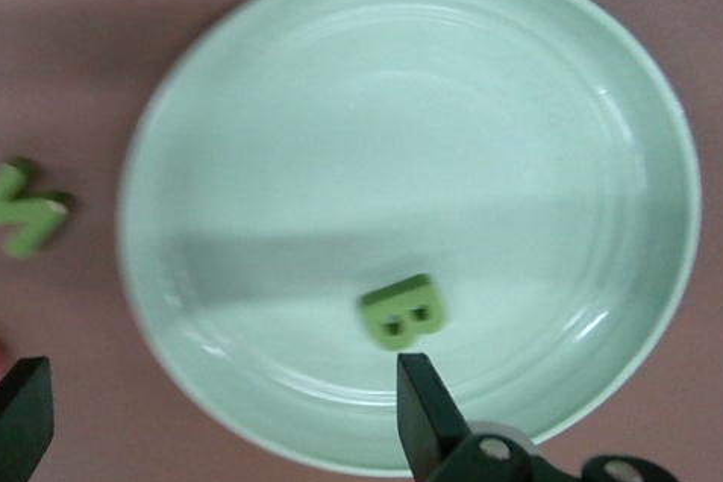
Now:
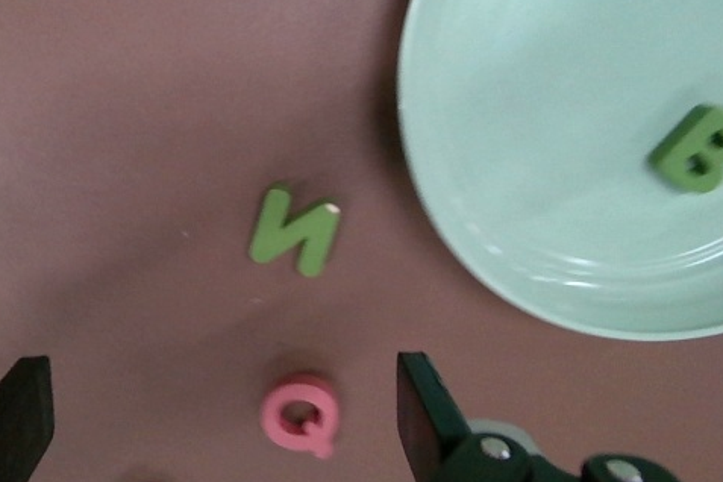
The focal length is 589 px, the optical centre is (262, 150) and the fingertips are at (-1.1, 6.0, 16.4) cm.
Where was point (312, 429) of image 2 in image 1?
out of view
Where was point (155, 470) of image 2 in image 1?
out of view
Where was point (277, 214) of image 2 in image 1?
[3, 188]
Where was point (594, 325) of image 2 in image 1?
[237, 416]
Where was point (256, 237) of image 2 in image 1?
out of view
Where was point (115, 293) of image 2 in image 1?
out of view
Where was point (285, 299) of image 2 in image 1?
out of view
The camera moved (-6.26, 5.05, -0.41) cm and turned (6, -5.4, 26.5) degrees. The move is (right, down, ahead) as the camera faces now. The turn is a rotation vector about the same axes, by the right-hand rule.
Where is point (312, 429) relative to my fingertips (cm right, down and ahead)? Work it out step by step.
Match in image 1: out of view, so can't triangulate
Depth by eye ≈ 25.2 cm
Right of the camera = (x − centre x) × depth / focal length = (312 − 262) × 25.2 / 589 = 2.1 cm
Down from the camera = (y − centre y) × depth / focal length = (429 − 150) × 25.2 / 589 = 11.9 cm
From the fingertips = (right, down, depth) − fingertips = (2.1, 11.9, 25.2) − (-1.1, 6.0, 16.4) = (3.2, 5.9, 8.8) cm
Between the fingers? no
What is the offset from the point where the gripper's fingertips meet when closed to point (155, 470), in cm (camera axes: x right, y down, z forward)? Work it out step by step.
Match in image 1: out of view, so can't triangulate
Depth by eye ≈ 26.4 cm
Right of the camera ≈ -4.9 cm
Down from the camera ≈ 14.5 cm
From the fingertips = (right, down, depth) − fingertips = (-4.9, 14.5, 26.4) − (-1.1, 6.0, 16.4) = (-3.8, 8.5, 10.0) cm
Between the fingers? no
